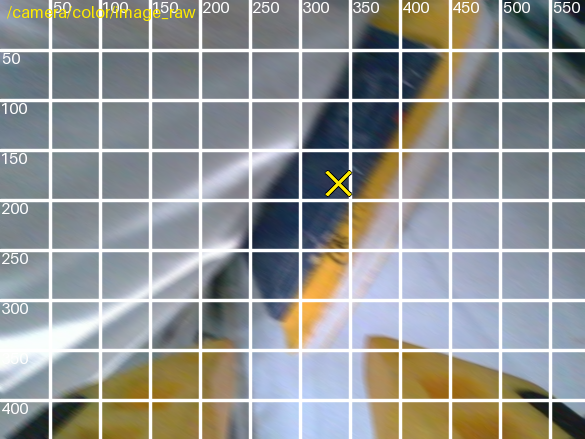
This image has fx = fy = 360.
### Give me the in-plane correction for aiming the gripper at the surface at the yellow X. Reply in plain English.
The horizontal and vertical correction to target the surface at the yellow X is 0.025 m right and 0.003 m up.

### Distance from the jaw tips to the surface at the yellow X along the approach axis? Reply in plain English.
For the fingertips to be even with the surface at the yellow X, the arm must advance 0.126 m.

